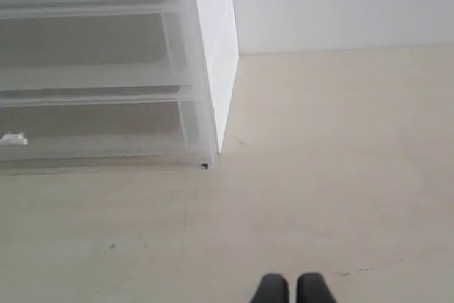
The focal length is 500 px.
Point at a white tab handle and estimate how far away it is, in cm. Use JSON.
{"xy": [10, 139], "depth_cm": 44.1}
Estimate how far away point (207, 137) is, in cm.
44.7
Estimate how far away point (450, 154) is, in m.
0.46
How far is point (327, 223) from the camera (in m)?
0.39
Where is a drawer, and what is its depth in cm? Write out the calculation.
Position in the image: (93, 49)
Endpoints: (82, 15), (85, 87)
Span in pixels = sqrt((85 - 82)^2 + (87 - 15)^2) = 72 px
Physical span ≈ 6.2 cm
Depth = focal length * physical span / span in pixels = 500 * 6.2 / 72 = 43.1 cm
